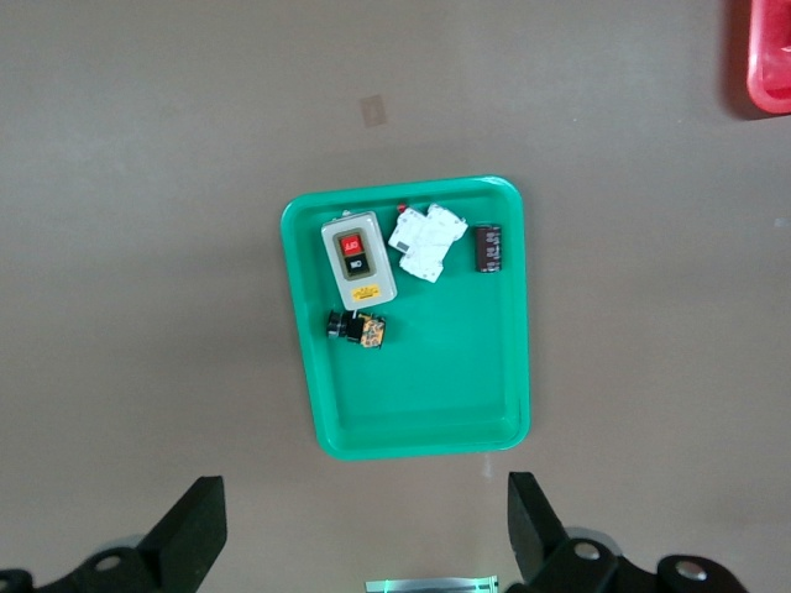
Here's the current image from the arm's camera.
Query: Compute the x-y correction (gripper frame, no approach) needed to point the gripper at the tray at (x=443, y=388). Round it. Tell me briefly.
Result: You'd move 6 centimetres to the right and 8 centimetres down.
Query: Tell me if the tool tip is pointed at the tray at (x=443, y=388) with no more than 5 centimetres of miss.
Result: nope
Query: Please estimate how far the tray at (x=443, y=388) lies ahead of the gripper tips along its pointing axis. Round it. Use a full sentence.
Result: To be level with the tray at (x=443, y=388), the gripper must still advance 43 centimetres.
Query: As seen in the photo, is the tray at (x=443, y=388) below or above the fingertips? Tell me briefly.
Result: The tray at (x=443, y=388) appears above the fingertips in the photo.
